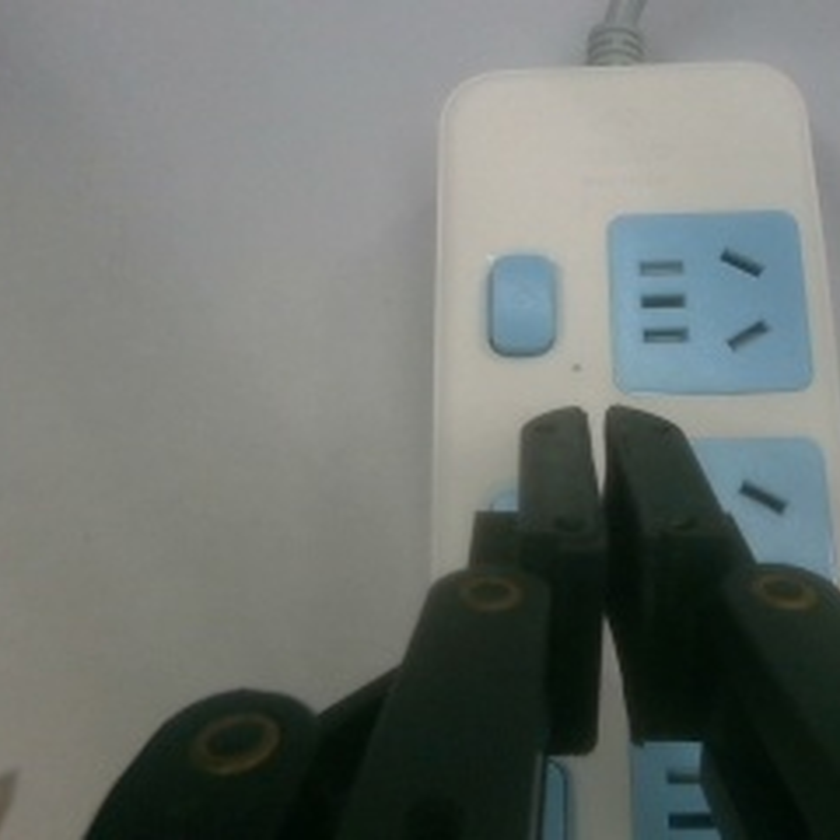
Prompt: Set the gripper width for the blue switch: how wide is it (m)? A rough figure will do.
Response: about 0.01 m

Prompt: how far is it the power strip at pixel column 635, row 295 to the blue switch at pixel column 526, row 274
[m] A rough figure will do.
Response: about 0.02 m

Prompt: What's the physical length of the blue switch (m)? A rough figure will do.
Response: about 0.02 m

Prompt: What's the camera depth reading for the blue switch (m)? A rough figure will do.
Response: about 0.14 m

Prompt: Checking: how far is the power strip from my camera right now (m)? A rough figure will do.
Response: about 0.14 m

